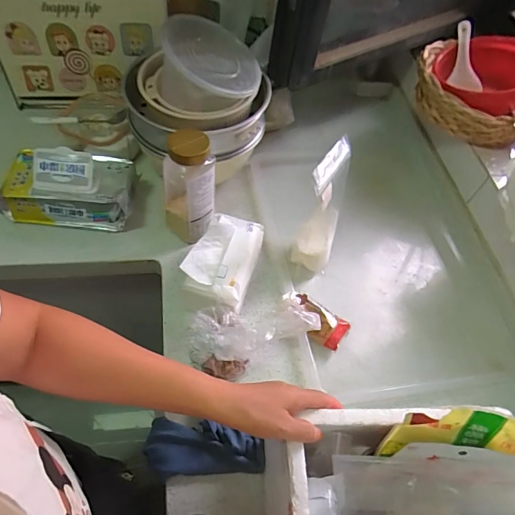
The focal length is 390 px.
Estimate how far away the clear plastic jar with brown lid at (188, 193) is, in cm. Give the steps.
Endpoints: (188, 129), (188, 243)
True size ~ 19.6 cm
Apparent size = 243 - 129 = 114 px
Depth = focal length * true size / apparent size = 390 * 19.6 / 114 = 67.1 cm
